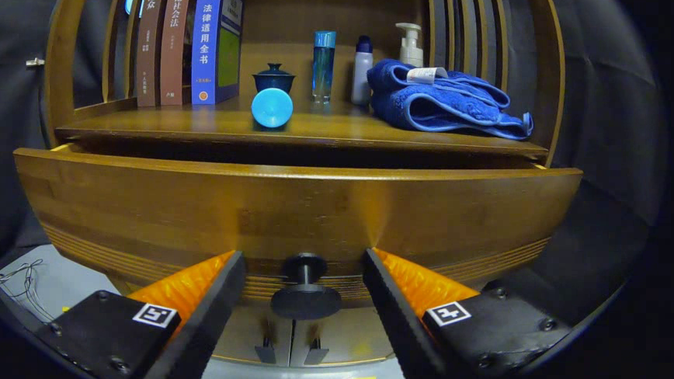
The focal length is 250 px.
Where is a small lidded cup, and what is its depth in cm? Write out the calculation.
Location: (273, 78)
Endpoints: (252, 76), (293, 78)
Span in pixels = sqrt((293 - 252)^2 + (78 - 76)^2) = 41 px
Real span ≈ 6.7 cm
Distance = focal length * real span / span in pixels = 250 * 6.7 / 41 = 40.9 cm
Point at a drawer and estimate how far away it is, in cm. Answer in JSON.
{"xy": [298, 211], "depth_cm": 12.5}
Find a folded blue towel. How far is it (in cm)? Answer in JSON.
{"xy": [446, 99], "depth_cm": 21.4}
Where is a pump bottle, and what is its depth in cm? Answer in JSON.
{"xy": [411, 44], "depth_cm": 38.3}
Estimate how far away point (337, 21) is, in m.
0.45
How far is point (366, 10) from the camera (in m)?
0.44
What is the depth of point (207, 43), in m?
0.32
